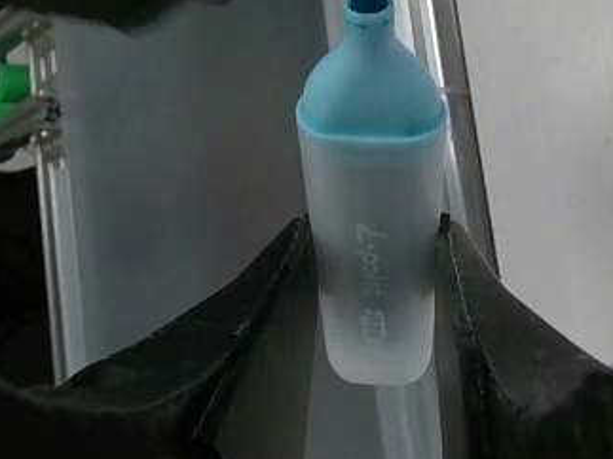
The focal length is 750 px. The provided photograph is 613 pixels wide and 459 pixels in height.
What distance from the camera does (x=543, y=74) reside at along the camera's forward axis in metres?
0.365

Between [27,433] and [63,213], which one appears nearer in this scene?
[27,433]

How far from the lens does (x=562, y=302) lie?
0.369m

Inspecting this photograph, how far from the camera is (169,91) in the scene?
64.6 cm

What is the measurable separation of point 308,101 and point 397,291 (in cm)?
4.5

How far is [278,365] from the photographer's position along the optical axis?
0.100 m

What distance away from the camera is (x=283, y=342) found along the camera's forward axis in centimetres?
10.5

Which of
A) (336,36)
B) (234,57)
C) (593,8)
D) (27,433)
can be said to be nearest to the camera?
(27,433)

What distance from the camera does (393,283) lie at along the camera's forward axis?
142mm

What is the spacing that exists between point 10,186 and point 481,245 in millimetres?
737

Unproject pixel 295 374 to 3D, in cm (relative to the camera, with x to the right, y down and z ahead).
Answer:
(-0.1, 2.1, 11.5)

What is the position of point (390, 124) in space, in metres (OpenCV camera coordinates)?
(0.013, -0.016, 0.113)

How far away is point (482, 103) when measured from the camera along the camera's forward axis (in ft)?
1.299

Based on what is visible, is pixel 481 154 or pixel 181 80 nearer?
pixel 481 154

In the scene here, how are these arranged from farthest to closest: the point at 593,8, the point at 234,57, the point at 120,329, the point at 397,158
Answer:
the point at 120,329 → the point at 234,57 → the point at 593,8 → the point at 397,158

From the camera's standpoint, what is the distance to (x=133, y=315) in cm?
71.7

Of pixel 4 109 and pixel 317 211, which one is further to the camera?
pixel 4 109

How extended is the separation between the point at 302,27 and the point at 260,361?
1.456ft

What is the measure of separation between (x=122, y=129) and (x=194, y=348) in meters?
0.653

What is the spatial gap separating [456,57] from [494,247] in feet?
0.356

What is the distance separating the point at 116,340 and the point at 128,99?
0.227m

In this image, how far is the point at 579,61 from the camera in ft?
1.143

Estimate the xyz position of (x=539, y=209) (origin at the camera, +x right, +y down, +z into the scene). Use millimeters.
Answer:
(120, -10, 375)
